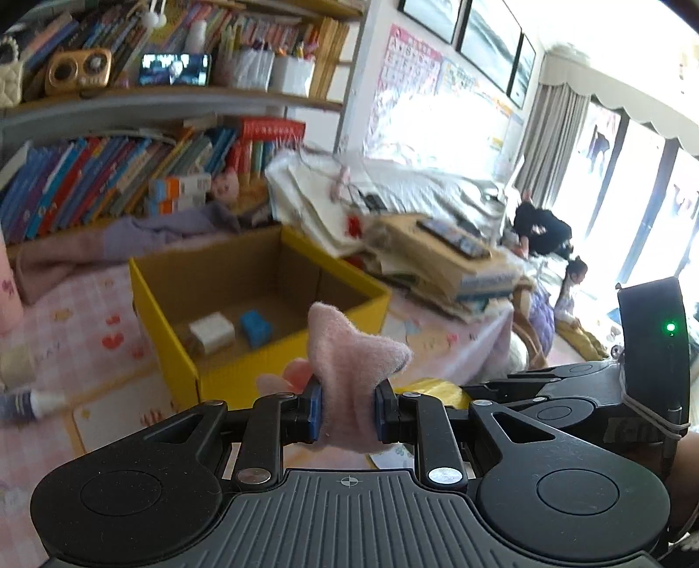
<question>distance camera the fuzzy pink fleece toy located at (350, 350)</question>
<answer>13.5 centimetres.</answer>
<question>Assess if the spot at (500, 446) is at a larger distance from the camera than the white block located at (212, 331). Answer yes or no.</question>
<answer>No.</answer>
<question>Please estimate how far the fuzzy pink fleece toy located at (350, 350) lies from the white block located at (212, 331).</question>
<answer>29.8 centimetres.</answer>
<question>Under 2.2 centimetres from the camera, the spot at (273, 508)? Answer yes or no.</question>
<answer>No.</answer>
